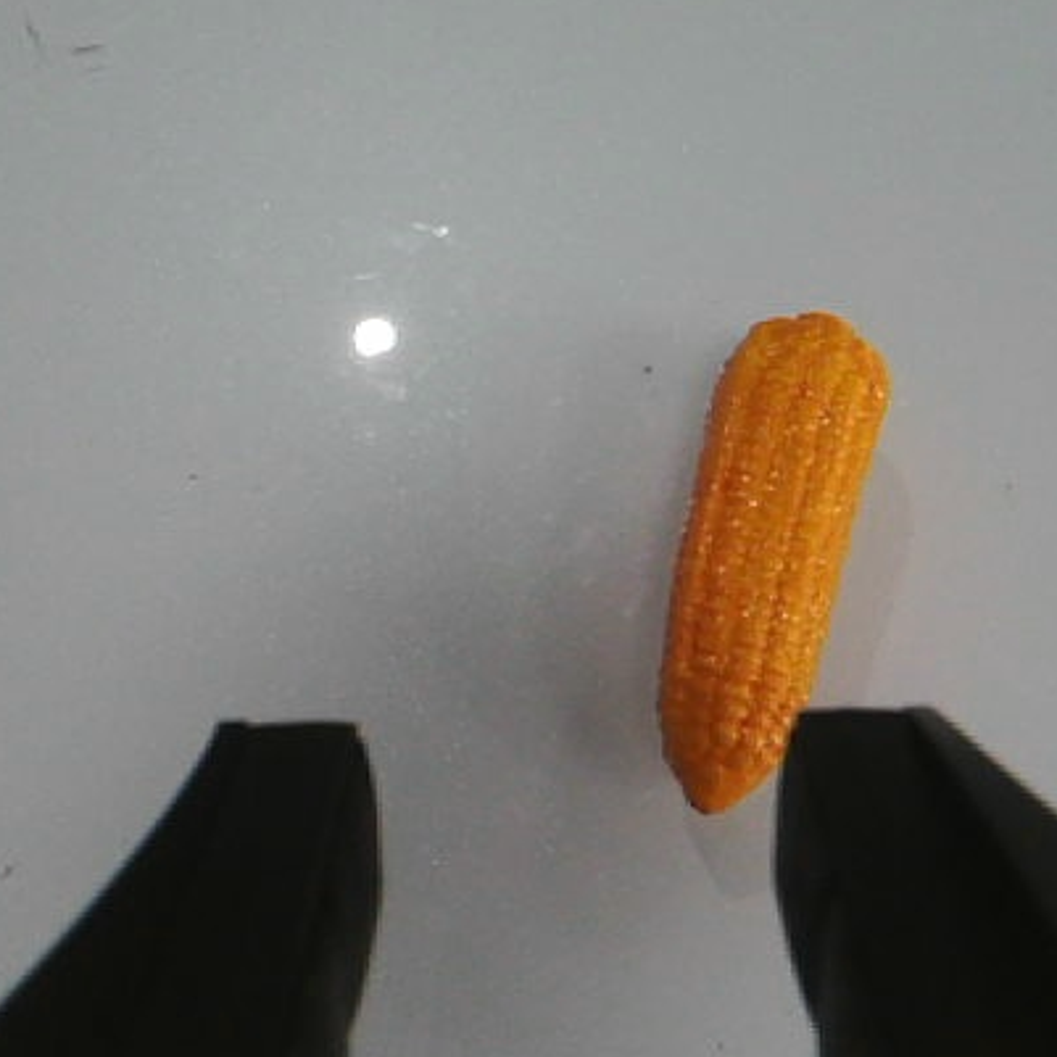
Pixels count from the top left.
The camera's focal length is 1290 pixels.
**How wide is the corn where the fingers would close on it?**
4.2 centimetres.

**Find the distance between the corn and the camera.**
32.7 centimetres.

**What is the length of the corn at its widest or tallest, whichever is longer?**
13.7 centimetres.

